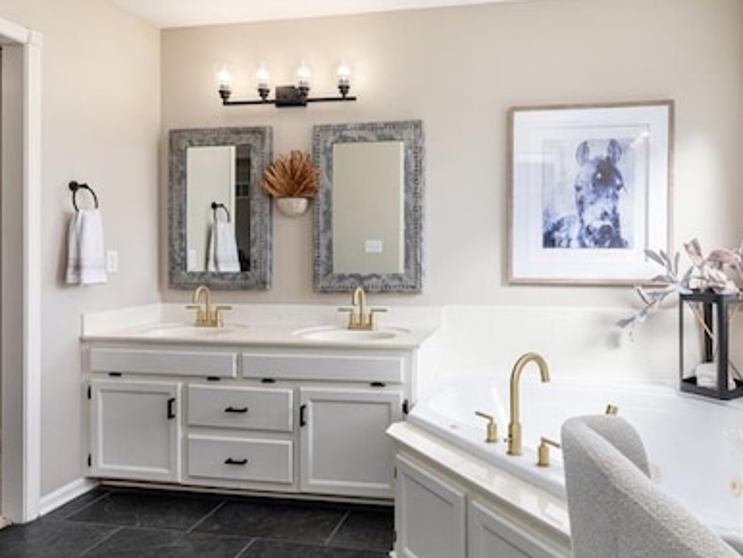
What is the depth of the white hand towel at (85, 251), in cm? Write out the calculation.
Opposite edges: (86, 208), (85, 285)
Real size ≈ 36.7 cm
Apparent size = √((86 − 85)² + (285 − 208)²) = 77 px
Focal length ≈ 570 px
Distance from the camera = focal length × real size ÷ apparent size = 570 × 36.7 ÷ 77 = 271.7 cm
